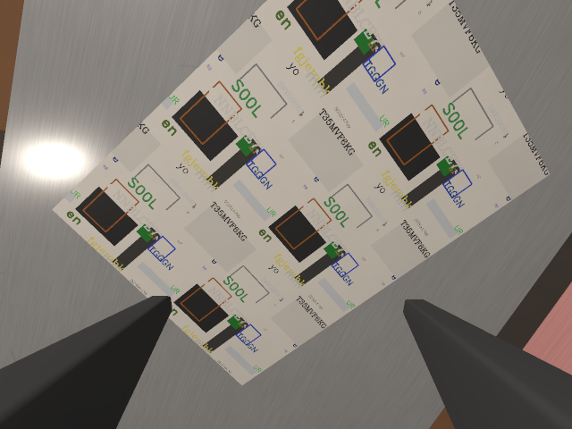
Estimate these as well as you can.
[request] Depth reading at the spot at (103, 33) (centimeters)? Reply in plain English.
[reply] That's 16.3 centimetres.
[request] Give me the direct distance from the spot at (340, 98) to the spot at (231, 226). Give it in centimeters. Reply in plain English.
[reply] Somewhere around 11.8 centimetres.
[request] Please report the distance between the lens and the spot at (231, 226). Give it in centimeters. Reply in plain English.
[reply] Somewhere near 19.5 centimetres.
[request] How far are the spot at (517, 161) and the spot at (178, 256) from each other (centimeters)? Reply in plain English.
[reply] Roughly 25.8 centimetres in a straight line.
[request] If I'm looking through this camera, how far away is the spot at (269, 231) (centimeters)? Reply in plain English.
[reply] Approximately 19.6 centimetres.
[request] Could you tell me how far apart the spot at (269, 231) and the spot at (503, 68) really are (centimeters)? Reply in plain English.
[reply] I'd say 19.1 centimetres.
[request] Estimate the camera's range to the spot at (178, 256). Give it in centimeters. Reply in plain English.
[reply] Close to 20.1 centimetres.
[request] How far away from the viewer does the spot at (503, 68) sit (centimeters)? Reply in plain English.
[reply] Roughly 16.9 centimetres.
